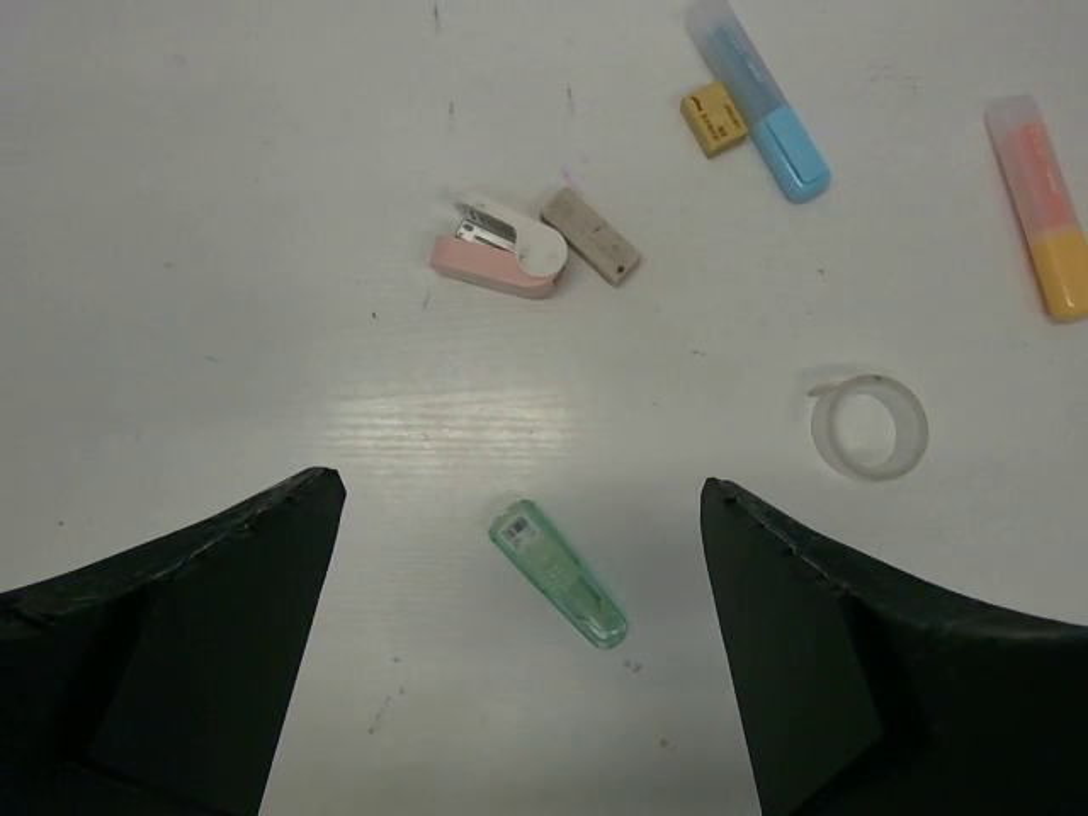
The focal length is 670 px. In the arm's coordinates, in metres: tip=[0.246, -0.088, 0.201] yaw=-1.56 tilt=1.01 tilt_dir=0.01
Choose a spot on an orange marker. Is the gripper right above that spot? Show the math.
Orange marker: pixel (1014, 119)
Going straight down, the gripper lands at: (532, 493)
Offset right in the picture ≈ 0.247 m
Offset up in the picture ≈ 0.193 m
Picture right, in the arm's axes = (cos(yaw), sin(yaw)) = (cos(-1.56), sin(-1.56)) = (0.011, -1.000)
Picture up, in the arm's axes = (-sin(yaw), cos(yaw)) = (1.000, 0.011)
Move = offset right × picture right + offset up × picture up = 0.247 × (0.011, -1.000) + 0.193 × (1.000, 0.011) = (0.196, -0.245) m
New position = tip + move = (0.246, -0.088) + (0.196, -0.245) = (0.442, -0.333) m
Length of the move = √(0.196² + (-0.245)²) = 0.314 m
Lined up (within 0.02 m)? 0.314 ≥ 0.02, so no
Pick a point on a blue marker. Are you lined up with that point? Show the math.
Blue marker: pixel (784, 143)
Going straight down, the gripper lands at: (532, 493)
Offset right in the picture ≈ 0.126 m
Offset up in the picture ≈ 0.176 m
Picture right, in the arm's axes = (cos(yaw), sin(yaw)) = (cos(-1.56), sin(-1.56)) = (0.011, -1.000)
Picture up, in the arm's axes = (-sin(yaw), cos(yaw)) = (1.000, 0.011)
Move = offset right × picture right + offset up × picture up = 0.126 × (0.011, -1.000) + 0.176 × (1.000, 0.011) = (0.177, -0.124) m
New position = tip + move = (0.246, -0.088) + (0.177, -0.124) = (0.423, -0.212) m
Length of the move = √(0.177² + (-0.124)²) = 0.216 m
Lined up (within 0.02 m)? 0.216 ≥ 0.02, so no
